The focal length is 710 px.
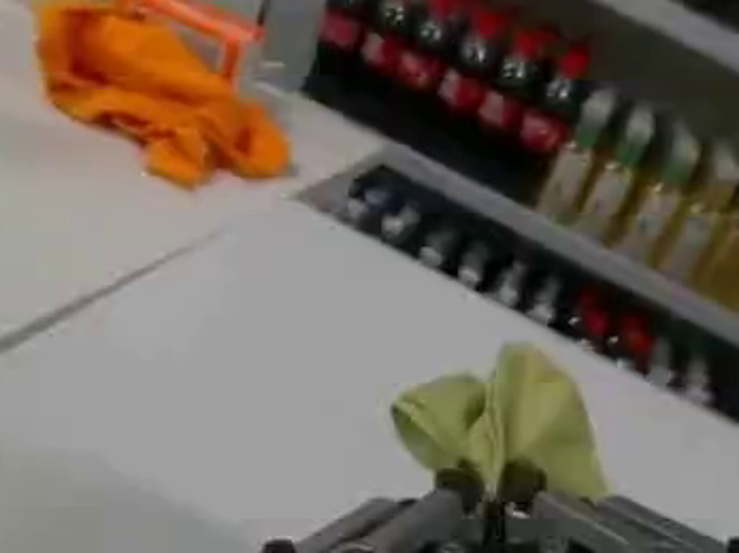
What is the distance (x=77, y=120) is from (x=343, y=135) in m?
0.336

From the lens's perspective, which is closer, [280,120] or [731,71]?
[280,120]

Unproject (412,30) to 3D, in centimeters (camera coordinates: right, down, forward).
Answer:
(7.0, -38.6, 111.9)

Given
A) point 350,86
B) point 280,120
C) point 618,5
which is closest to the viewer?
point 280,120

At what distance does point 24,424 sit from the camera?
34.3 cm

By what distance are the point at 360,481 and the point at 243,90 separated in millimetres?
543

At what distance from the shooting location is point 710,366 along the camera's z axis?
1.202 metres

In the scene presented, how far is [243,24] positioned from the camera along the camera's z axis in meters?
0.799

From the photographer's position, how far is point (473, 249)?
4.287 feet

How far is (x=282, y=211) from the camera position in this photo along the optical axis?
63.4 cm

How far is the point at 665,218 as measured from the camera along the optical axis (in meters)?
1.058

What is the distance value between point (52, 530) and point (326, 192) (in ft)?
1.669

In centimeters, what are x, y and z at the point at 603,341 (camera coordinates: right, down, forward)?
(39.0, 10.7, 112.8)

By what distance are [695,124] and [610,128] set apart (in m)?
0.303

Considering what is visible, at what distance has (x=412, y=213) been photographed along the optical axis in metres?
1.280

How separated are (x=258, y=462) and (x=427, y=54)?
885mm

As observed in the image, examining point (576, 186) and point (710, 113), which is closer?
point (576, 186)

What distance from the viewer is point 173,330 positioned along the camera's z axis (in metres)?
0.441

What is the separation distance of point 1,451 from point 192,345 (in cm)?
12.8

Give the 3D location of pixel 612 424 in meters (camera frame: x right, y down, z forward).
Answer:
(0.186, 0.113, 0.516)

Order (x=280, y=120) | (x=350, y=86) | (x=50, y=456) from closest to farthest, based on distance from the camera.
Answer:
(x=50, y=456) < (x=280, y=120) < (x=350, y=86)

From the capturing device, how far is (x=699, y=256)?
105.8cm

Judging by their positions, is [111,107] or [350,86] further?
[350,86]
